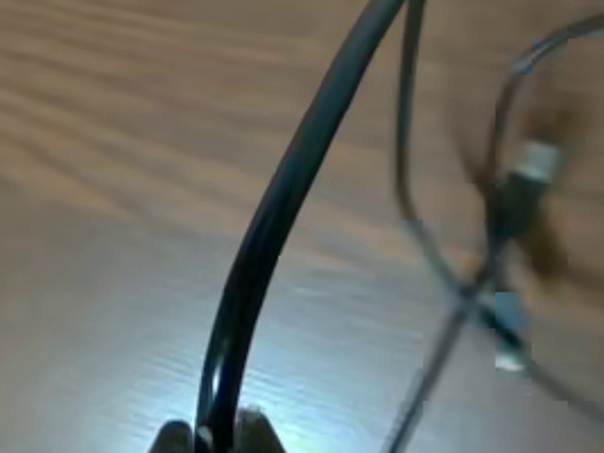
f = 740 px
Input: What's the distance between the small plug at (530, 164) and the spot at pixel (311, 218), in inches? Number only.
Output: 3.4
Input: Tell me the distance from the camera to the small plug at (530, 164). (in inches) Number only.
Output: 11.3
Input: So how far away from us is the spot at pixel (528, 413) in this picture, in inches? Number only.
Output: 11.5
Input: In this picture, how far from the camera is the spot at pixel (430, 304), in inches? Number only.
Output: 11.7
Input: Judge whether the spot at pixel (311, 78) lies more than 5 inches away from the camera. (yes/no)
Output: yes
